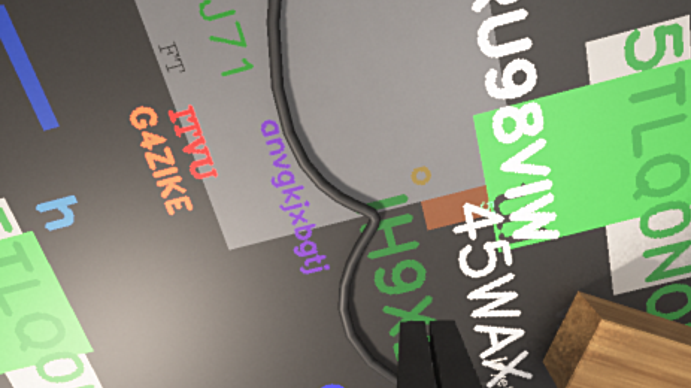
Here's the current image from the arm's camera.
[request] Whether the block is to the gripper's right. Yes or no?
[reply] Yes.
[request] To center the gripper on the point at (638,24), go left or right? Use a full sentence.
[reply] Relative to my fingers, the point at (638,24) is on my right.
[request] how far is the point at (11,203) away from the gripper tips
Use a full sentence.
[reply] The gap between the jaw tips and the point at (11,203) is about 0.185 m.
[request] How far must you still advance to be level with the block? Use a full sentence.
[reply] The forward offset of the block from the gripper's fingertips along the approach axis is 0.080 m.
[request] Fingertips to the point at (318,142): how far? Tell me briefly.
[reply] The point at (318,142) sits 0.115 m from the gripper's fingertips.
[request] Along the gripper's pointing direction, how far is the fingertip plane from the point at (638,24)? Use a full sentence.
[reply] Measured along the approach axis, the fingertips are short of the point at (638,24) by 0.112 m.
[request] In the gripper frame, how far must I translate up or down so I'm aligned with the block? Use a full sentence.
[reply] In the wrist camera image, the vertical offset of the block from the gripper's pointing line is 0.063 m down.
